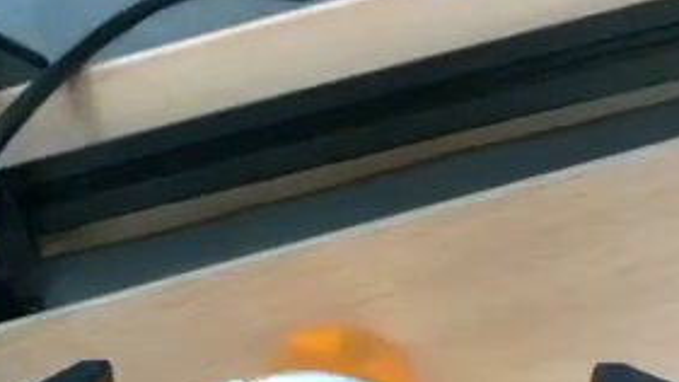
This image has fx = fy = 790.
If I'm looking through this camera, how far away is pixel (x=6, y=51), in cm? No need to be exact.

Pixel (x=6, y=51) sits 22 cm from the camera.

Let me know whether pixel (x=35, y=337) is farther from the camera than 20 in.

No.

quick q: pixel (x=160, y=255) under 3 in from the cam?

No.

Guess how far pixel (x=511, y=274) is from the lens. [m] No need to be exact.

Looking through the camera, pixel (x=511, y=274) is about 0.17 m away.

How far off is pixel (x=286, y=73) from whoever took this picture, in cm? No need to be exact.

Looking through the camera, pixel (x=286, y=73) is about 21 cm away.

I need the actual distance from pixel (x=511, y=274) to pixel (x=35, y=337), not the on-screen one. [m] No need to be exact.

The segment joining pixel (x=511, y=274) and pixel (x=35, y=337) has a length of 0.11 m.

